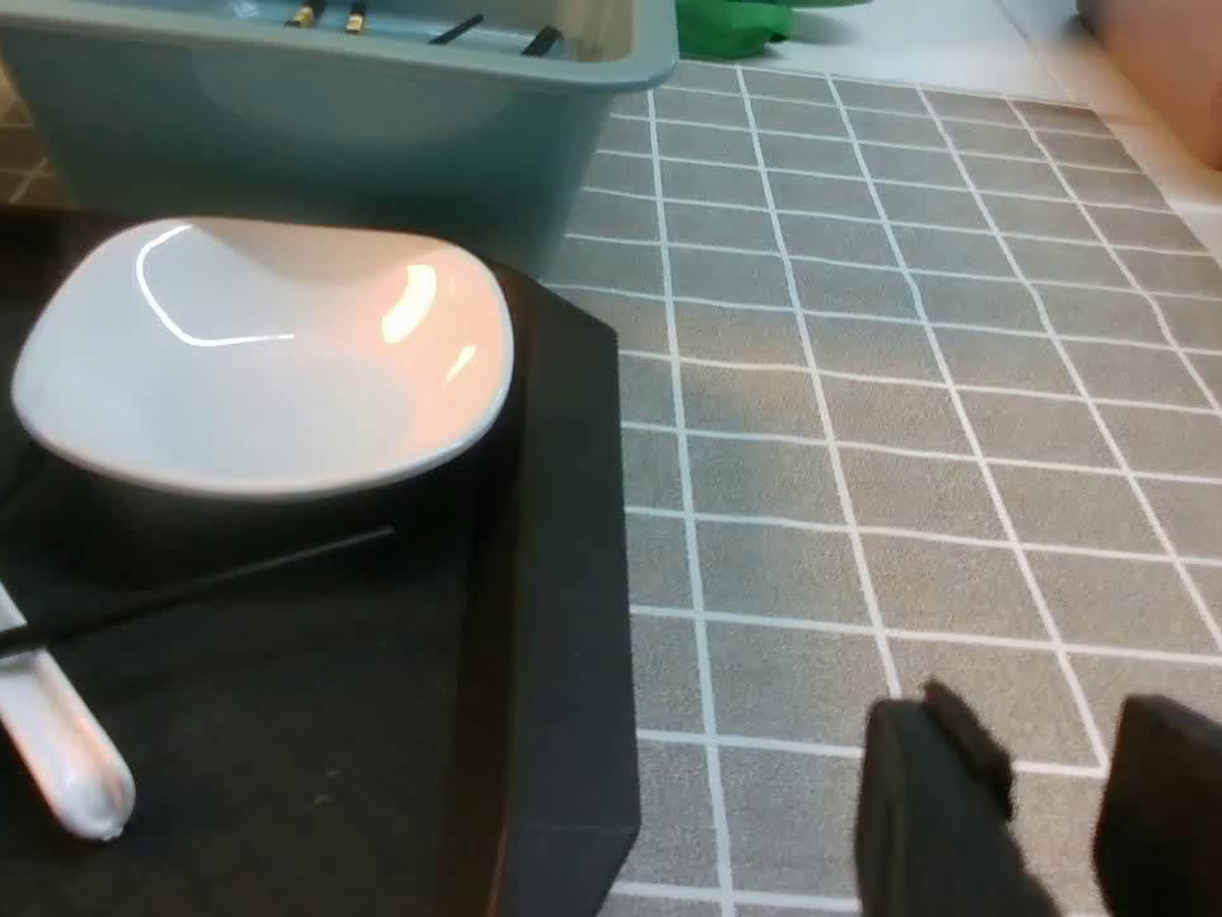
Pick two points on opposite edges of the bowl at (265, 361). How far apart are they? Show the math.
Physical span ≈ 13.0 cm
Edge pixels: (25, 341), (510, 382)
Span in the image = sqrt((510 - 25)^2 + (382 - 341)^2) = 487 px
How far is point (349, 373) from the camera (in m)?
0.362
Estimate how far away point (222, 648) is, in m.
0.281
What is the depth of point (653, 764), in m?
0.282
